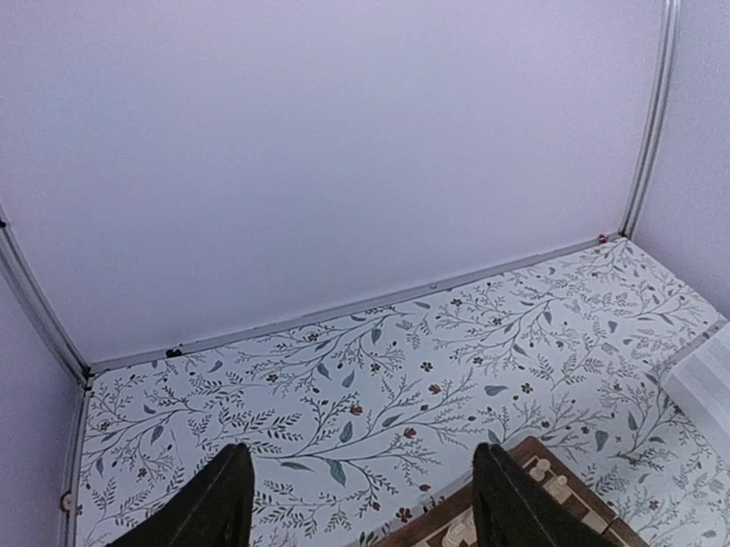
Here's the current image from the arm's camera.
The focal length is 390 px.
more distant of pixel (83, 70) / pixel (496, 57) - Pixel (496, 57)
measured depth of pixel (428, 125) - 51.7 cm
depth diff pixel (268, 450) - pixel (582, 515) - 12.3 cm
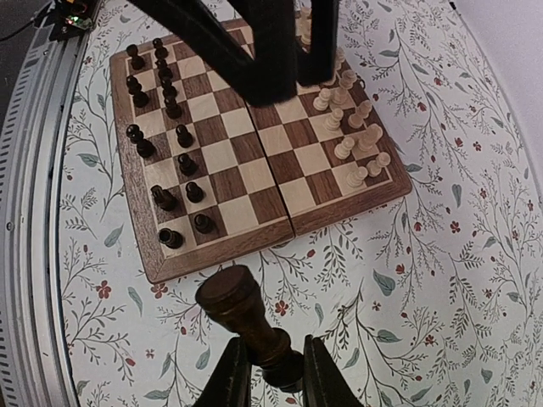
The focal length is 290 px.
measured depth of pixel (354, 243) - 29.6 cm
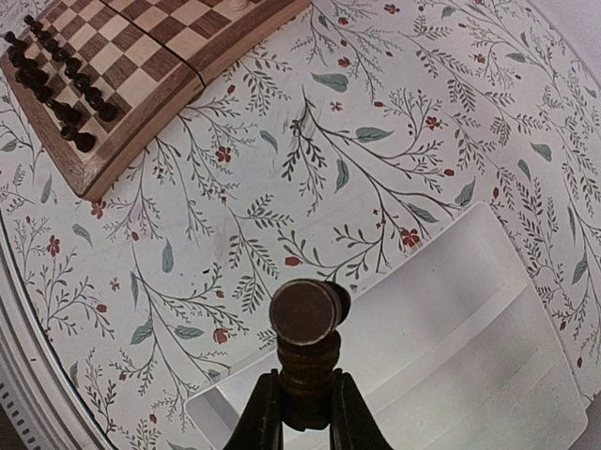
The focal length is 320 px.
measured depth of pixel (344, 171) - 25.0 cm
